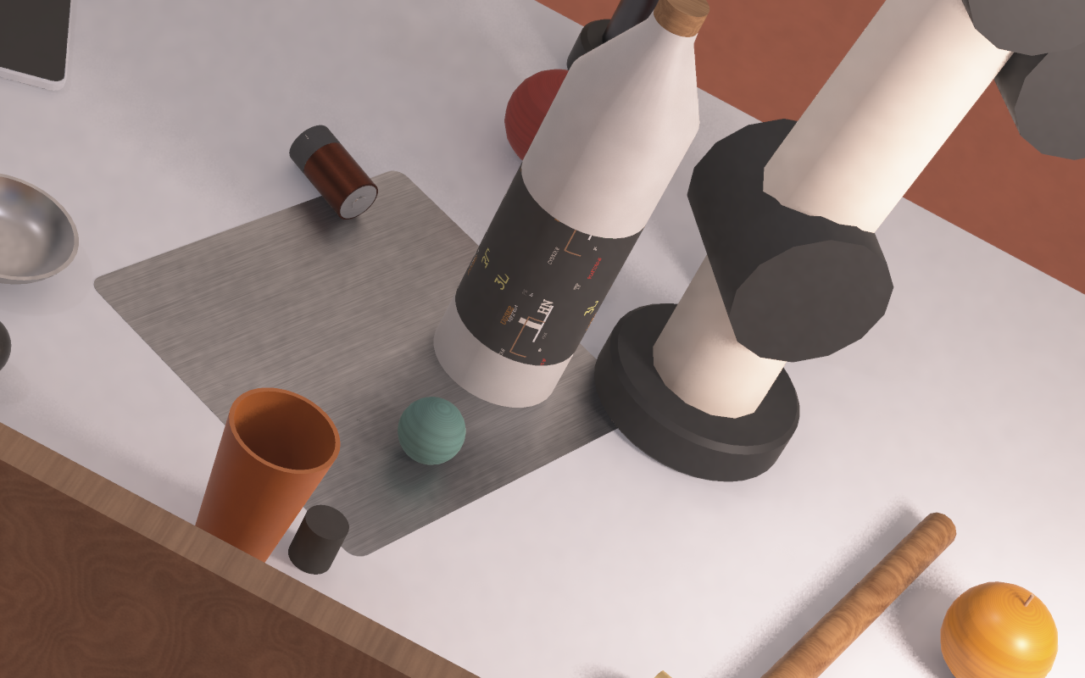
1. In terms of distance to the camera, which is greater: the cap at pixel (318, 539) or the battery at pixel (333, 172)?
The battery.
2. Is the bottle at pixel (575, 209) nearer than 1 metre to the camera or not?
No.
3. I'm trying to tell which is farther from the camera, the ball at pixel (431, 430) or the spot at (137, 625).
The ball at pixel (431, 430).
4. Is the spot at (360, 36) more than 3 metres from where the picture was taken?
No.
5. In this image, is the spot at (812, 356) over 3.8 metres away from the camera?
No.
